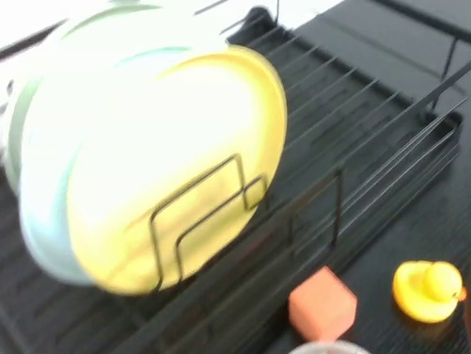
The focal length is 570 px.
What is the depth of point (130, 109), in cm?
39.8
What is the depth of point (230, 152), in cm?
47.1
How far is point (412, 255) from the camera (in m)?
0.53
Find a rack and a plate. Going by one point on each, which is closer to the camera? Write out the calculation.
Rack: pixel (336, 134), depth ≈ 65.7 cm
Plate: pixel (215, 107), depth ≈ 44.3 cm
Comparison: 44.3 < 65.7
Closer: plate
